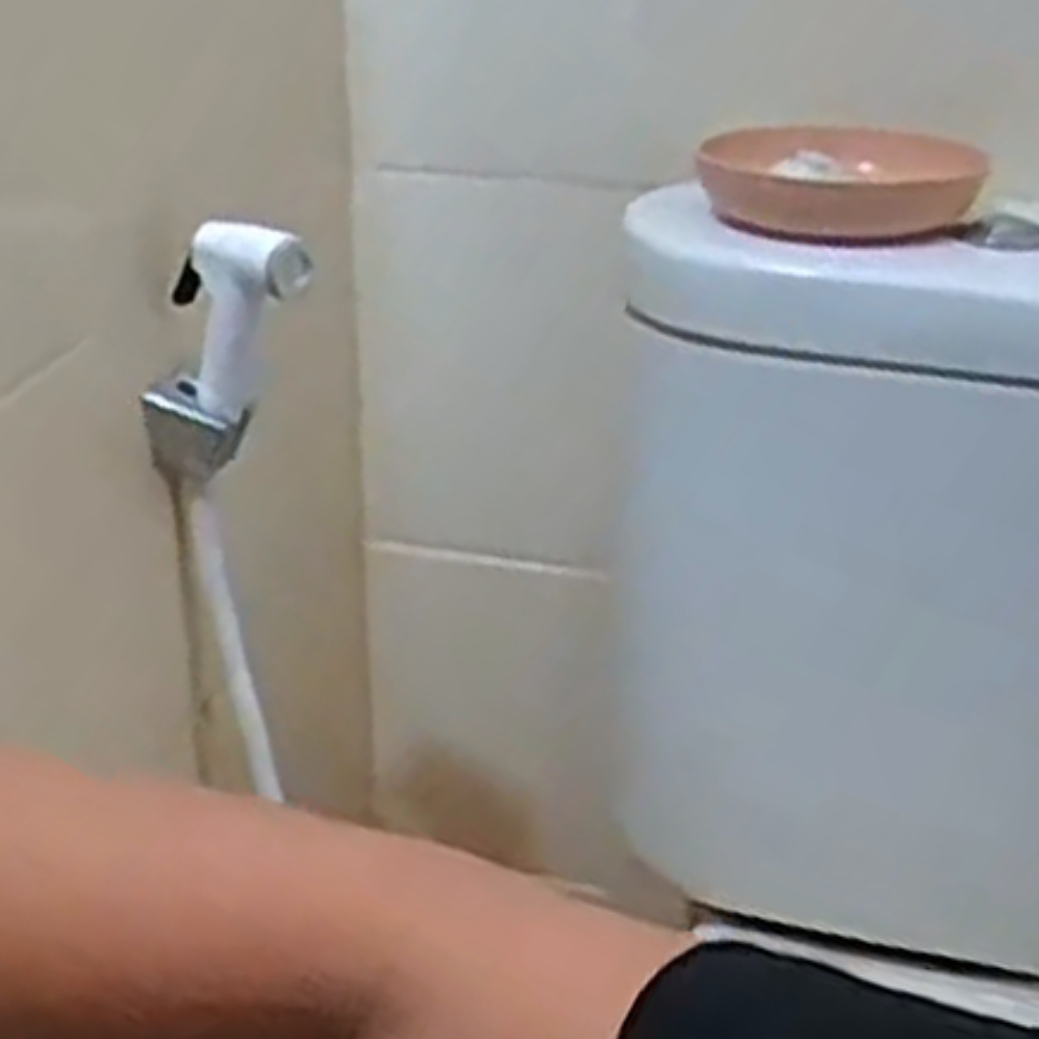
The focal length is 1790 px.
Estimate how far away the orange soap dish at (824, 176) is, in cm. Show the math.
Endpoints: (697, 176), (988, 176)
True span ~ 14.1 cm
Span in the image = 988 - 697 = 291 px
Distance = focal length * true span / span in the image = 1790 * 14.1 / 291 = 86.7 cm
